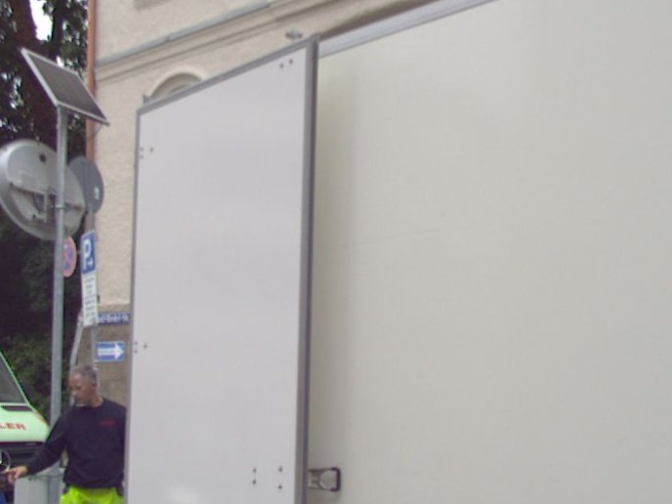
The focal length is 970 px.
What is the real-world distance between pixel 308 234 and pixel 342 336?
39 cm

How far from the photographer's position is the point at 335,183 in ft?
12.6

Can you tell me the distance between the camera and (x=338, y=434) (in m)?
3.66

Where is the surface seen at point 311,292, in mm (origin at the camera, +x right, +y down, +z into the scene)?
(-97, 149, 3615)

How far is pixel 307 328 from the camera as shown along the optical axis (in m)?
3.62

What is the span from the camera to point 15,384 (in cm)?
974

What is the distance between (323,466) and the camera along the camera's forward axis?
11.8ft

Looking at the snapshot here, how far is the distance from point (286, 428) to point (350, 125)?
1.15 m

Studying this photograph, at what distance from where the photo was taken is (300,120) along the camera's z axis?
12.4 ft

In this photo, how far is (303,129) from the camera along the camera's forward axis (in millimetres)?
3819

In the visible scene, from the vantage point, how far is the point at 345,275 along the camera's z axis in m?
3.77

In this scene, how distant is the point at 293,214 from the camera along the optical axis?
3727mm

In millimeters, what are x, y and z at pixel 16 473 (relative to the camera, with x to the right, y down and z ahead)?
(-2576, 1727, 7536)

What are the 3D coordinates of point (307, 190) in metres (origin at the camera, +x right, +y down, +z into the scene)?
(-0.12, -0.22, 3.69)
